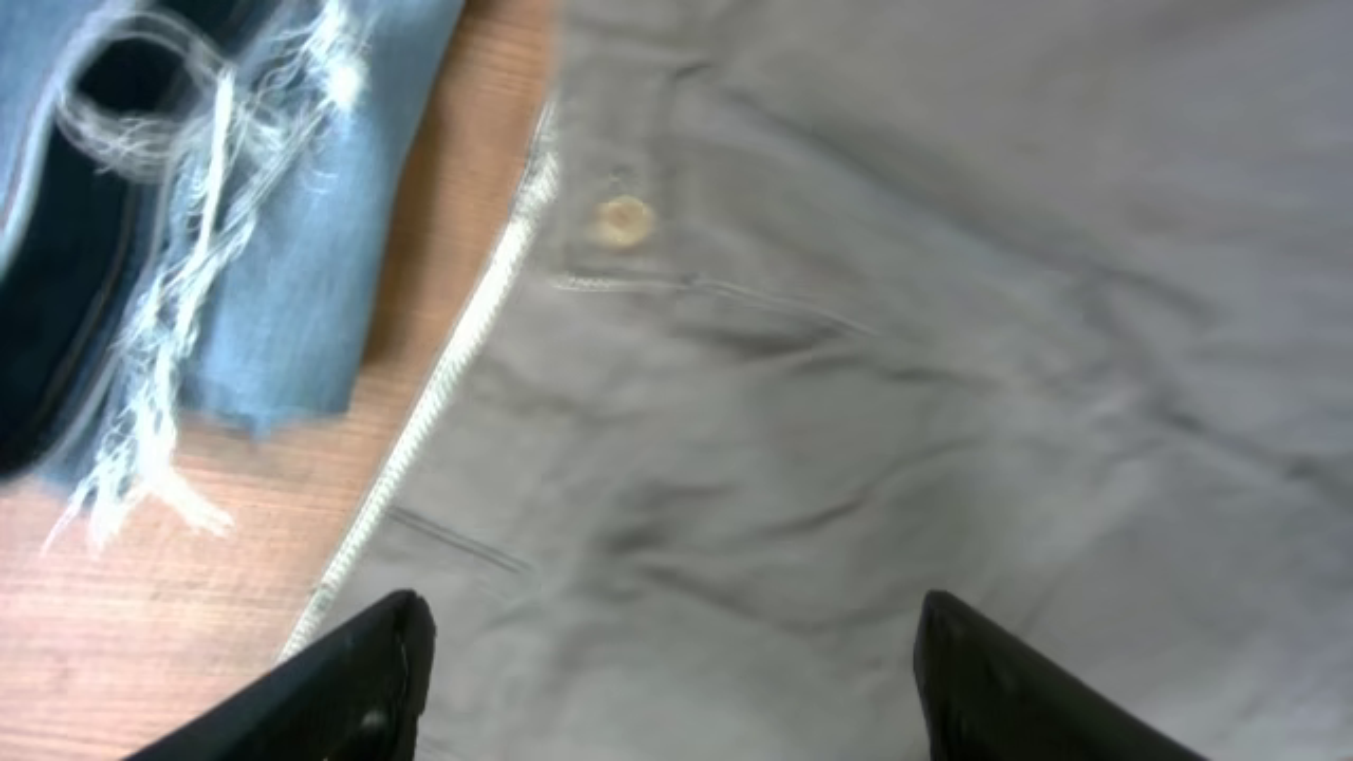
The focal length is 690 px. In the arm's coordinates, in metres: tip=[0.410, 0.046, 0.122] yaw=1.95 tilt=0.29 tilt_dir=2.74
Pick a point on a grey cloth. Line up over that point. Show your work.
Grey cloth: at (952, 362)
Going straight down, the gripper lands at: (592, 383)
Offset right in the image ≈ 0.131 m
Offset up in the image ≈ 0.000 m
Image right, in the arm's axes = (cos(yaw), sin(yaw)) = (cos(1.95), sin(1.95)) = (-0.370, 0.929)
Image up, in the arm's axes = (-sin(yaw), cos(yaw)) = (-0.929, -0.370)
Move = offset right * image right + offset up * image up = 0.131 * (-0.370, 0.929) + 0.000 * (-0.929, -0.370) = (-0.048, 0.122) m
New position = tip + move = (0.410, 0.046) + (-0.048, 0.122) = (0.362, 0.168) m
Length of the move = sqrt((-0.048)^2 + 0.122^2) = 0.131 m
Already lined up (within 0.02 m)? 0.131 >= 0.02, so no
